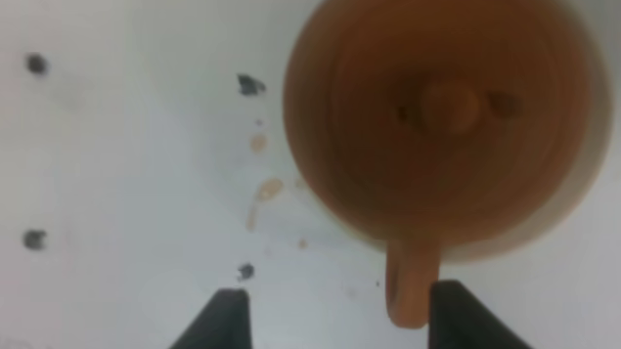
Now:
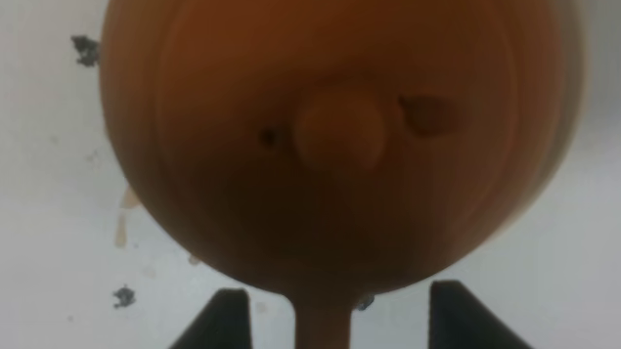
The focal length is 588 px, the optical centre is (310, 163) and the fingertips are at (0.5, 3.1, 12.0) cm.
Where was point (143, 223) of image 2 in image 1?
[268, 213]
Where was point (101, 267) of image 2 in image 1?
[231, 245]
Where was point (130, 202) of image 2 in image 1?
[261, 197]
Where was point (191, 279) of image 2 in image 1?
[299, 261]
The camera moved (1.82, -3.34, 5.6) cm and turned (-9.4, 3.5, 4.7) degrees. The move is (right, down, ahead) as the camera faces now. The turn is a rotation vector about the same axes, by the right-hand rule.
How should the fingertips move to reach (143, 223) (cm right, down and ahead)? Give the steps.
Same point in image 1: (268, 213)
Lens distortion: small
Corrected for the turn = (268, 213) rotated by (9.4, -3.5, -4.7) degrees = (232, 121)
Shift in y = 121 - 223 = -102 px
Pixels from centre = 121 - 163 = -42 px
Depth = (focal length · move down - pixels from centre · move ahead) / shift = (588 · (-3.34) - (-42) · 5.6) / (-102) = (-1963.92 - (-235.2)) / (-102) = -1728.72 / (-102) = 16.9 cm
Right of the camera = (x - centre x) · depth / focal length = (143 - 310) · 16.9 / 588 = -4.8 cm
Down from the camera = (y - centre y) · depth / focal length = (223 - 163) · 16.9 / 588 = 1.7 cm
From the fingertips = (right, down, depth) - fingertips = (-4.8, 1.7, 16.9) - (0.5, 3.1, 12.0) = (-5.3, -1.4, 4.9) cm
If I closed now, would that point be between the fingertips? no
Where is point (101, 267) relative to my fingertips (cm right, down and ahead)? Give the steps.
Same point in image 1: (231, 245)
Lens distortion: small
Corrected for the turn = (231, 245) rotated by (9.4, -3.5, -4.7) degrees = (198, 156)
Shift in y = 156 - 267 = -111 px
Pixels from centre = 156 - 163 = -7 px
Depth = (focal length · move down - pixels from centre · move ahead) / shift = (588 · (-3.34) - (-7) · 5.6) / (-111) = (-1963.92 - (-39.2)) / (-111) = -1924.72 / (-111) = 17.3 cm
Right of the camera = (x - centre x) · depth / focal length = (101 - 310) · 17.3 / 588 = -6.1 cm
Down from the camera = (y - centre y) · depth / focal length = (267 - 163) · 17.3 / 588 = 3.1 cm
From the fingertips = (right, down, depth) - fingertips = (-6.1, 3.1, 17.3) - (0.5, 3.1, 12.0) = (-6.6, 0.0, 5.3) cm
If I closed now, would that point be between the fingertips? no
